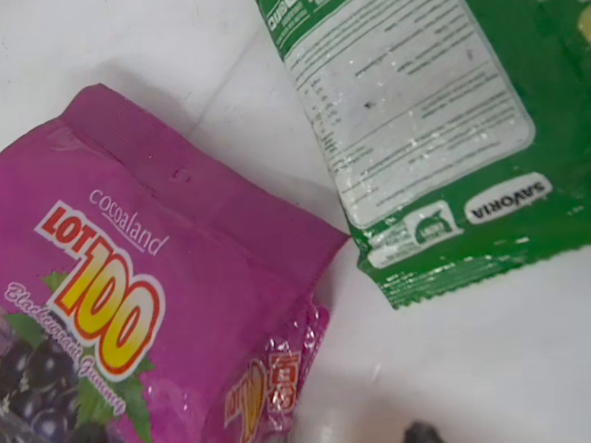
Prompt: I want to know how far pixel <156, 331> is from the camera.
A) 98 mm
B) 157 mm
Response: B)

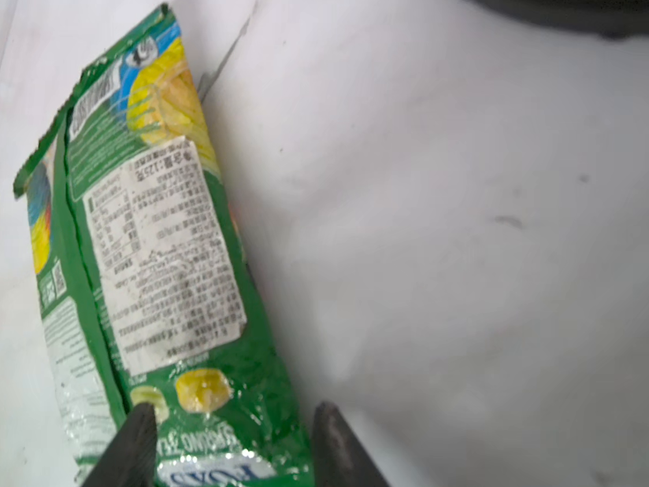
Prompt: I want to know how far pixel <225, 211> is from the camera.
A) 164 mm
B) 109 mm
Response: B)

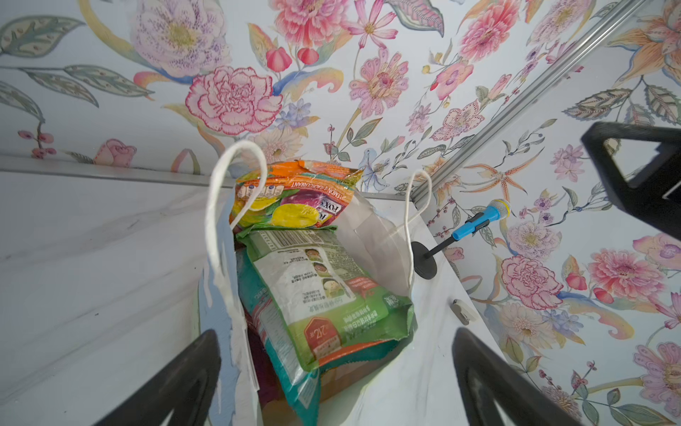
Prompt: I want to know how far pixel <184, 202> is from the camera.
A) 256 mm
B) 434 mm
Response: B)

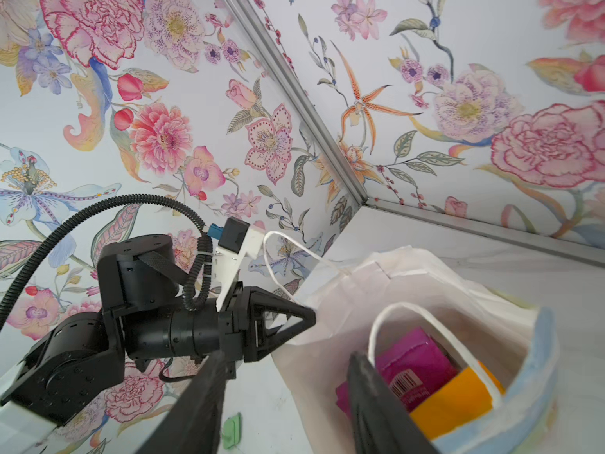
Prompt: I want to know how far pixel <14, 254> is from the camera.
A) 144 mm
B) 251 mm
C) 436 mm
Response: C)

